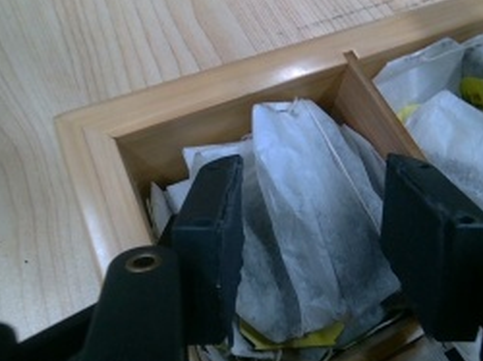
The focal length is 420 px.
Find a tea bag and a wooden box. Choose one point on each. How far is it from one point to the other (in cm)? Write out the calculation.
Tea bag: pixel (321, 199), depth ≈ 10.5 cm
Wooden box: pixel (126, 134), depth ≈ 10.1 cm
Gap in the image plane ≈ 5.0 cm
Depth gap = 10.5 − 10.1 = 0.4 cm
Total distance = √(gap in the image plane² + depth gap²) = √(5.0² + 0.4²) = 5.0 cm
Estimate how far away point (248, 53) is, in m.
0.213
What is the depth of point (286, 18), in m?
0.227
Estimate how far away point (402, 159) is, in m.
0.087
